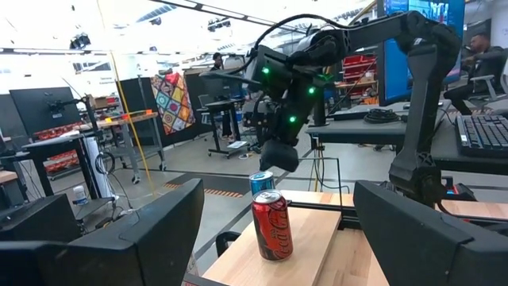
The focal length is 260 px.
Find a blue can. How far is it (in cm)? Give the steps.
Pixel: (262, 181)
Edge pixels: (250, 185), (273, 178)
Span in pixels = sqrt((273 - 250)^2 + (185 - 178)^2) = 24 px
Actual span: about 5.0 cm
Distance = focal length * actual span / span in pixels = 260 * 5.0 / 24 = 54.2 cm
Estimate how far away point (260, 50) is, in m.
0.399
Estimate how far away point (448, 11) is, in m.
1.027
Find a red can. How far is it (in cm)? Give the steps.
Pixel: (271, 215)
Edge pixels: (267, 189), (277, 260)
Span in pixels = sqrt((277 - 267)^2 + (260 - 189)^2) = 72 px
Actual span: about 13.1 cm
Distance = focal length * actual span / span in pixels = 260 * 13.1 / 72 = 47.3 cm
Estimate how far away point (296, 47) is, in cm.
44.2
